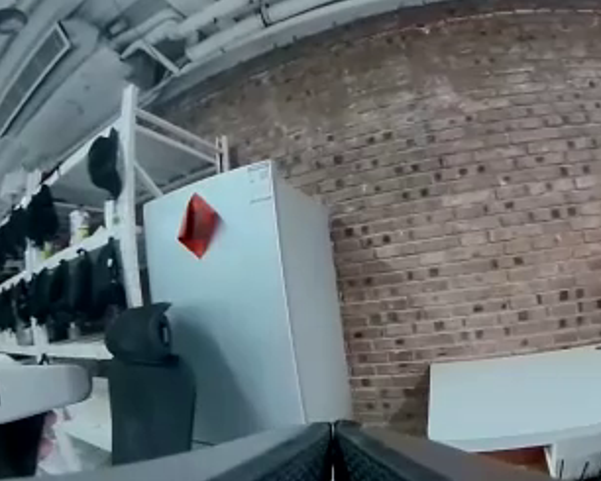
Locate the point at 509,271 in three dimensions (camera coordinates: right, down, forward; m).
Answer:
(0.879, 0.120, 1.065)

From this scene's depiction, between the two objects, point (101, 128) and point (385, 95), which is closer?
point (385, 95)

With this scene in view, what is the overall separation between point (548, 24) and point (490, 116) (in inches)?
27.32

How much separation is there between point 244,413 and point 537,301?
122.2cm

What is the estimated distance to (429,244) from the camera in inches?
47.52

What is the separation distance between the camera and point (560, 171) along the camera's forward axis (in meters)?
1.006

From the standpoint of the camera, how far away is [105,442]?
103.4 cm

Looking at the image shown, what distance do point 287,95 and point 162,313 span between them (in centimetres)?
127.9

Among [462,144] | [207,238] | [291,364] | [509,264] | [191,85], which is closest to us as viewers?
[291,364]

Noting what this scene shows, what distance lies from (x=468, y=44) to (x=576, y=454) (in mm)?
1973

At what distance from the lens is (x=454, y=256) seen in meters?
1.161

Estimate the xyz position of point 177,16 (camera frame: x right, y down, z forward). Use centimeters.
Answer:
(-68.2, -120.5, 138.7)

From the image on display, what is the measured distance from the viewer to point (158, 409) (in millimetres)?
694

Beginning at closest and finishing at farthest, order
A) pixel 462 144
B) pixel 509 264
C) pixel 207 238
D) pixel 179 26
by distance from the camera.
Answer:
1. pixel 207 238
2. pixel 509 264
3. pixel 462 144
4. pixel 179 26

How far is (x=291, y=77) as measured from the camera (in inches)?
60.51

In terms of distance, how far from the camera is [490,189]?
1124 mm

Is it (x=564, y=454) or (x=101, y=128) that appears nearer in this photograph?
(x=564, y=454)

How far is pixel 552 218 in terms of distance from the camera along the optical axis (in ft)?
3.309

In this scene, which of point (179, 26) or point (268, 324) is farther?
point (179, 26)

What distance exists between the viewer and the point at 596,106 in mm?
942

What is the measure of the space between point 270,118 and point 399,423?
1672mm

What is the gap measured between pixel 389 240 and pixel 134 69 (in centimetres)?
180.1

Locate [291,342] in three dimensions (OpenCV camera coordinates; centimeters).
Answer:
(-2.7, 27.1, 76.4)
